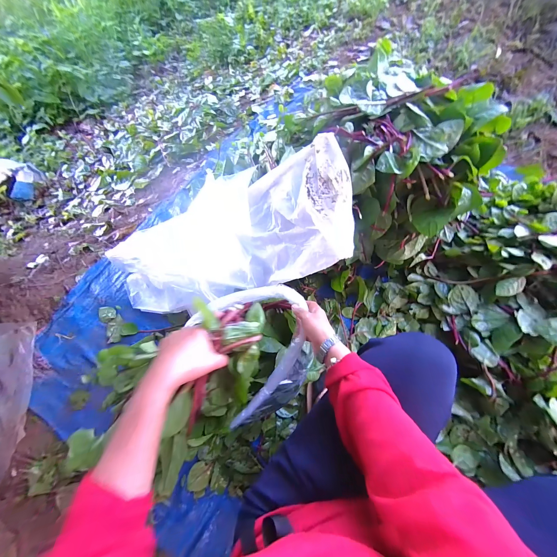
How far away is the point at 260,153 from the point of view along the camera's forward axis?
699 millimetres

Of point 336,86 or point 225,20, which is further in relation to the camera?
point 225,20

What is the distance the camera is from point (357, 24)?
1287mm

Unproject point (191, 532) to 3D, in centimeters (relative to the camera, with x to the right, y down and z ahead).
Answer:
(-21.5, 62.5, 57.9)

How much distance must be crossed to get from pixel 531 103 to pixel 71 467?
6.405 feet

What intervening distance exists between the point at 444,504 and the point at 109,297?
33.83 inches

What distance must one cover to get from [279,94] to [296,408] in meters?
1.369

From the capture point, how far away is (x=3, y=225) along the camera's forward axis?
1.183 metres

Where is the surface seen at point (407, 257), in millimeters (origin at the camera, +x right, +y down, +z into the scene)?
(346, -57, 631)

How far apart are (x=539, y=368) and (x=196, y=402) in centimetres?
82.3

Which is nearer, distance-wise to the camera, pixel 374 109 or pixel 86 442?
pixel 86 442

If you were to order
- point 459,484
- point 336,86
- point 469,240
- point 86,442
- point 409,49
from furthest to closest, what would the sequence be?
1. point 409,49
2. point 469,240
3. point 336,86
4. point 86,442
5. point 459,484

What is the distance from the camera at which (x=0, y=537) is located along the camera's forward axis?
0.557 metres

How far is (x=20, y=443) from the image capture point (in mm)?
597

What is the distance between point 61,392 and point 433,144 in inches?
42.17

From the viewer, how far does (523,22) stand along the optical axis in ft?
4.347

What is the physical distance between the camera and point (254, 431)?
642mm

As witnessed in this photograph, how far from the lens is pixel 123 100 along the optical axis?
1.752m

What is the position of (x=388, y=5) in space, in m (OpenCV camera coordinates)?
(0.599, -1.488, 1.282)

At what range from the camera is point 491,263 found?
66.7 cm

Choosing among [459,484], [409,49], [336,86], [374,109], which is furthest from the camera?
[409,49]

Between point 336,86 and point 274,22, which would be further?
point 274,22

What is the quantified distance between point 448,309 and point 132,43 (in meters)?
2.915
